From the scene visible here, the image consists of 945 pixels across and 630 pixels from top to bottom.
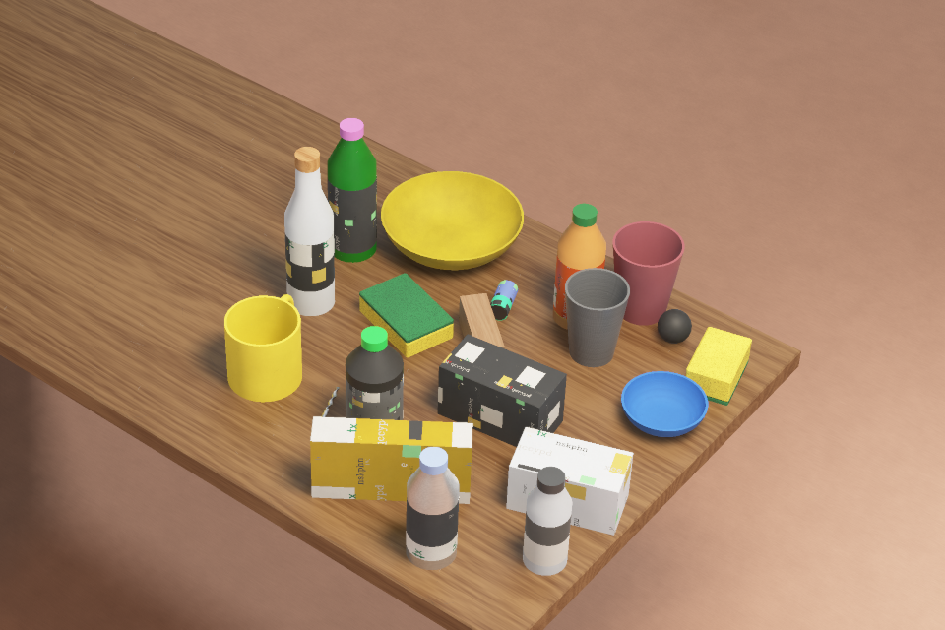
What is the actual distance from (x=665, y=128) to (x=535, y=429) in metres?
1.78

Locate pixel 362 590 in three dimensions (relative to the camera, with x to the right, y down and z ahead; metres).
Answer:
(-0.166, 0.416, 3.127)

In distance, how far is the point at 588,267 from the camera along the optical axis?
2524 millimetres

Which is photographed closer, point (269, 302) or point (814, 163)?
point (269, 302)

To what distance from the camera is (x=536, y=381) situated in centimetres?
240.5

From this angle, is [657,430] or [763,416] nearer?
[657,430]

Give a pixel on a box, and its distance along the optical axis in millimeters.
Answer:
(584,472), 2307 millimeters

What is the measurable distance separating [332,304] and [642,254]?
396mm

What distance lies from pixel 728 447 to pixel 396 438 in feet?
3.90

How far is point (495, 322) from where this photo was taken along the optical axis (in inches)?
99.84

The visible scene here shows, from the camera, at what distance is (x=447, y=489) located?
2219mm

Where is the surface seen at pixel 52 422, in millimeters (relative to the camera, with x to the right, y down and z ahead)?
(-685, 176, 3376)

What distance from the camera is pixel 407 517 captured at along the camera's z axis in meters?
2.26

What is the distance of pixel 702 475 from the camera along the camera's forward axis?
10.928ft

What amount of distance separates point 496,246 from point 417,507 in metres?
0.56

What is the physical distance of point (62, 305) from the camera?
8.522ft

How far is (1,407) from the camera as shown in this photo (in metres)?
3.40

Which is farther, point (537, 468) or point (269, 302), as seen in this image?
point (269, 302)
